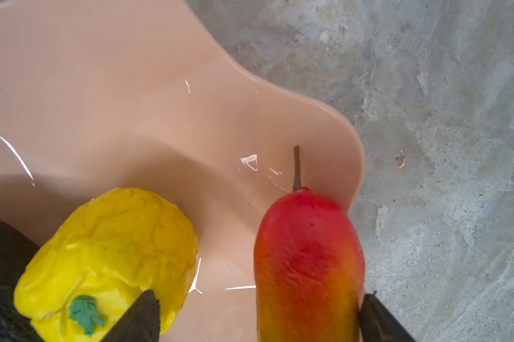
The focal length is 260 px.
- Need the left-right offset of the red-orange mango at [307, 274] wrt the fingertips. If something is missing from the image, reply "none".
- 0.5 in to the right.
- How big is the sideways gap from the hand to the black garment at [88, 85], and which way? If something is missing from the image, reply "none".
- none
- What vertical correction in the tool frame aligns the tool tip with the bumpy yellow citrus at [113, 253]? If something is missing from the image, reply "none".
- 0.4 in up.
